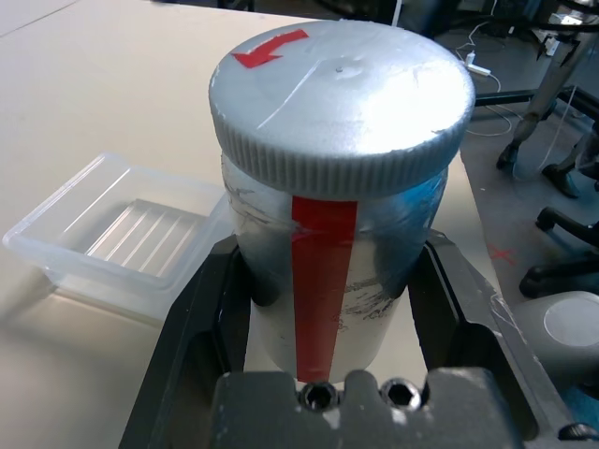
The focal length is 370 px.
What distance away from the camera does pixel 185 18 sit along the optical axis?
0.573 metres

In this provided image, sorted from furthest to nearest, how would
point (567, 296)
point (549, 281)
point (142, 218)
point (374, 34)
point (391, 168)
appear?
point (549, 281), point (567, 296), point (142, 218), point (374, 34), point (391, 168)

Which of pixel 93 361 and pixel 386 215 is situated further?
pixel 93 361

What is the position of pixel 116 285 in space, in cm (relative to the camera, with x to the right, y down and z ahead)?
(-9.2, 3.0, 18.5)

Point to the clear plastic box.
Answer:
(122, 235)

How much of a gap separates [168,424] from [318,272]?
0.041 meters

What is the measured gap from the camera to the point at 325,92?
7.1 cm

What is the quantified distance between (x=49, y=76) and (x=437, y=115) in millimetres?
461

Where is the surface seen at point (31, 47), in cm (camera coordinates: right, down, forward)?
(-31.8, -21.3, 43.5)

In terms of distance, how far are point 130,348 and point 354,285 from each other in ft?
0.513

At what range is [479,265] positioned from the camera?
258mm

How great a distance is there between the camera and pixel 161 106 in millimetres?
380

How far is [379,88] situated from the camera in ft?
0.235

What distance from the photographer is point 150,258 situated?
23.9cm

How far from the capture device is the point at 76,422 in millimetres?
167

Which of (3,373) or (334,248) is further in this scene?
(3,373)

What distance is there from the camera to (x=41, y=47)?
17.28 inches
